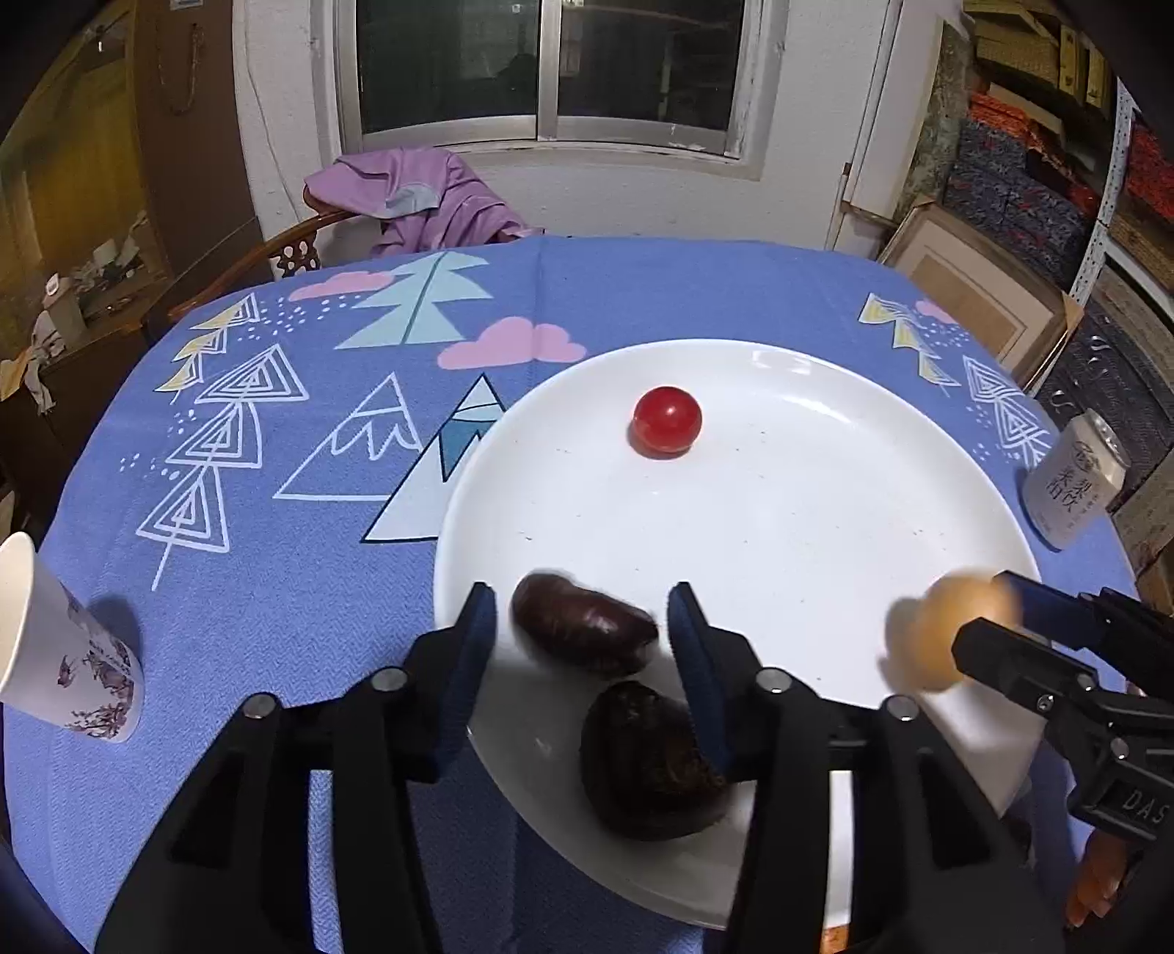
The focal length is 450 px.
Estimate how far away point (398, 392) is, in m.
0.234
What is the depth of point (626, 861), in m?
0.079
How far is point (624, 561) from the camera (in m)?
0.169
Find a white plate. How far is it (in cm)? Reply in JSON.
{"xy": [817, 501], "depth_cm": 19.1}
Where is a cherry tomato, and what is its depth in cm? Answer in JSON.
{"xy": [666, 419], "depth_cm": 18.9}
